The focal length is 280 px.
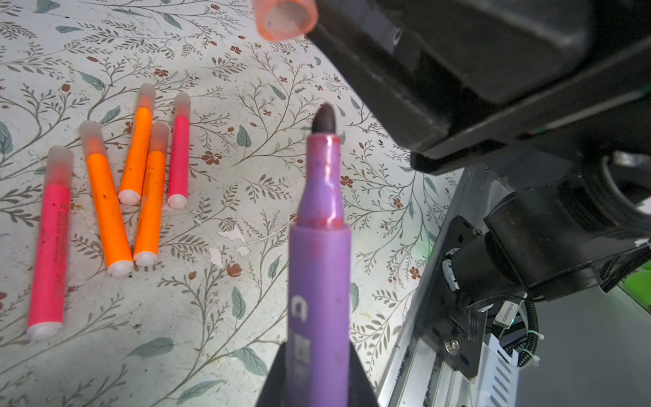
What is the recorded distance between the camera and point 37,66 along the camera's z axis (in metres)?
0.250

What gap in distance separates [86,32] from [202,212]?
0.247 m

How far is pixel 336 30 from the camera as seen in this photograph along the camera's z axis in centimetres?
7.6

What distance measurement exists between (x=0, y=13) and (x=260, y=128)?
27.2 centimetres

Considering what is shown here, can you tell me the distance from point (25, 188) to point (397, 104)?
0.878ft

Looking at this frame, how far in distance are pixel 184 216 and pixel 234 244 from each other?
0.157 feet

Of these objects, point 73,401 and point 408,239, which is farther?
point 408,239

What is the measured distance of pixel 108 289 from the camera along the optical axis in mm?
188

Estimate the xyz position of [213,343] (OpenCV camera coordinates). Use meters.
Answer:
(-0.081, 0.094, 0.200)

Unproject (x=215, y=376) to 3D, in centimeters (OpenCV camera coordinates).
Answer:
(-7.6, 11.1, 19.1)

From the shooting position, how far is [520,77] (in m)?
0.065

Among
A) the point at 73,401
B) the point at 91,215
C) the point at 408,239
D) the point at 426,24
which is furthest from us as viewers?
the point at 408,239

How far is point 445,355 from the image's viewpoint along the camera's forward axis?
0.916 ft

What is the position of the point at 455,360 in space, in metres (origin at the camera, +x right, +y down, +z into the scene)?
(0.124, 0.141, 0.277)

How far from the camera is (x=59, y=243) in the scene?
0.587 feet

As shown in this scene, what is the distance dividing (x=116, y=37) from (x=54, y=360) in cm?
32.0

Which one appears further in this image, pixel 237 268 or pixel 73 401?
pixel 237 268

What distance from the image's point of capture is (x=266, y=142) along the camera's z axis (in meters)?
0.331

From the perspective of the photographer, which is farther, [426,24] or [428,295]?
[428,295]

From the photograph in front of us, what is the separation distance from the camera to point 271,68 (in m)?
0.419

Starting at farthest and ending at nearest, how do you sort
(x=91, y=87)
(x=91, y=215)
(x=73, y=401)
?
1. (x=91, y=87)
2. (x=91, y=215)
3. (x=73, y=401)

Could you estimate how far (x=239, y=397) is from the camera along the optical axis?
19.1cm

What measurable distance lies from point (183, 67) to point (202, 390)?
327 millimetres
